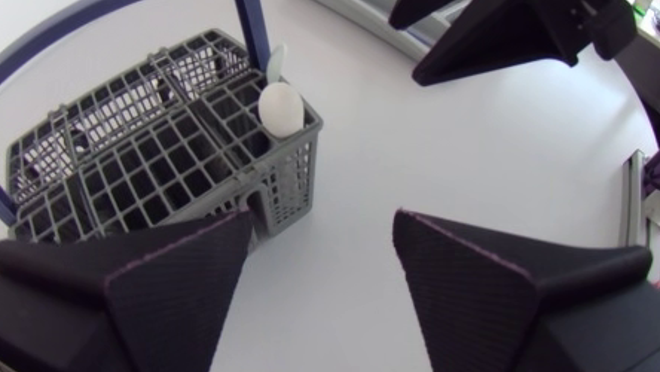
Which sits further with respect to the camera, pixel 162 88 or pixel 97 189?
pixel 162 88

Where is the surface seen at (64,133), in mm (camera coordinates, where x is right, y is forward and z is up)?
(-194, 189, 30)

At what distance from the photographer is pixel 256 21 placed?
0.191m

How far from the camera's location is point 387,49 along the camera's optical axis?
43.8 centimetres

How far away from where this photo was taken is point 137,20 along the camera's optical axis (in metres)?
0.452

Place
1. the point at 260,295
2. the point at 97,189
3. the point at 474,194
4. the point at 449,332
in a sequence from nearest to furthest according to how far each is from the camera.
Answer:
the point at 449,332 → the point at 97,189 → the point at 260,295 → the point at 474,194

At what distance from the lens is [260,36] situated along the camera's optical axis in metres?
0.203

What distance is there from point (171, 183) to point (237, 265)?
10.9 cm

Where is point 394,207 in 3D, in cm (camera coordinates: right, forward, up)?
(6.1, 31.7, -2.1)

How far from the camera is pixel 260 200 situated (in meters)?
0.226

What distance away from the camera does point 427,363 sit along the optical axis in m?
0.244

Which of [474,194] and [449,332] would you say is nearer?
[449,332]

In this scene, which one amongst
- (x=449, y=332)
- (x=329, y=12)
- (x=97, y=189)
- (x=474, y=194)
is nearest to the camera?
(x=449, y=332)

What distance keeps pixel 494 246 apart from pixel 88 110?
0.268 metres

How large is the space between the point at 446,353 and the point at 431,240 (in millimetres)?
30

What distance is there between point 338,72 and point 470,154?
0.627ft

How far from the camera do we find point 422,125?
1.218 ft

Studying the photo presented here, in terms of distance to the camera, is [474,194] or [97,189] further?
[474,194]

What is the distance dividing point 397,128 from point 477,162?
3.90 inches

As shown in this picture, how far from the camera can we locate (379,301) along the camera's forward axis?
0.271 metres

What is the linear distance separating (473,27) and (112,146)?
219 mm

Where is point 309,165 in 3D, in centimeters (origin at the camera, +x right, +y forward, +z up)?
(-1.5, 24.4, 1.4)

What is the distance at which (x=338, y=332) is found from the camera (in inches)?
10.07
